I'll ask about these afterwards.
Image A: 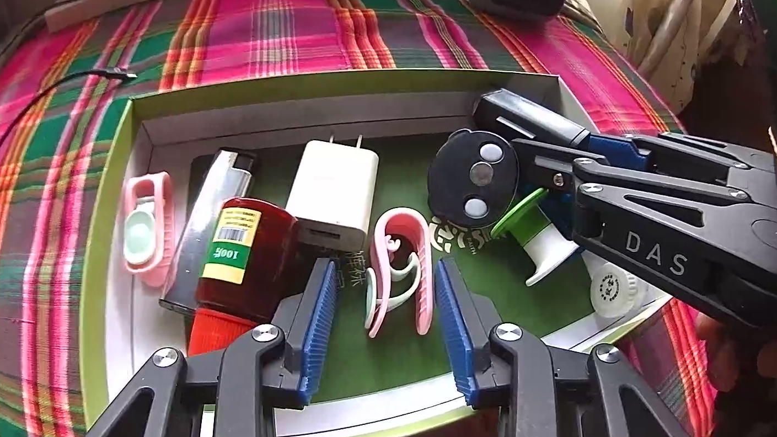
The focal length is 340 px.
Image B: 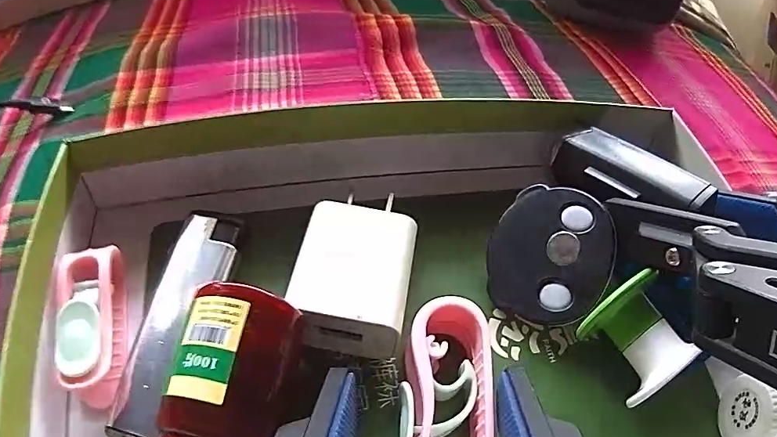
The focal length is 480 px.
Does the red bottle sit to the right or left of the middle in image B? left
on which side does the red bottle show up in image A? left
